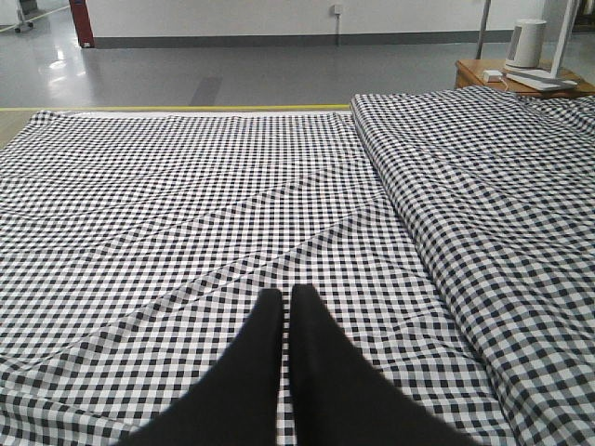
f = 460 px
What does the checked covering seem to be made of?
It seems to be made of woven fabric.
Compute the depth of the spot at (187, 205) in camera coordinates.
94.0 centimetres
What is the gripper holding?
It doesn't appear to be holding anything.
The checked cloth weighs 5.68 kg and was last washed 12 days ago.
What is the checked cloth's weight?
5.68 kg
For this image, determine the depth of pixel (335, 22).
460.8 centimetres
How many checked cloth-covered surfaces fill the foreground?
There is one checked cloth-covered surface.
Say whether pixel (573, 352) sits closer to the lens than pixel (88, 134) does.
yes
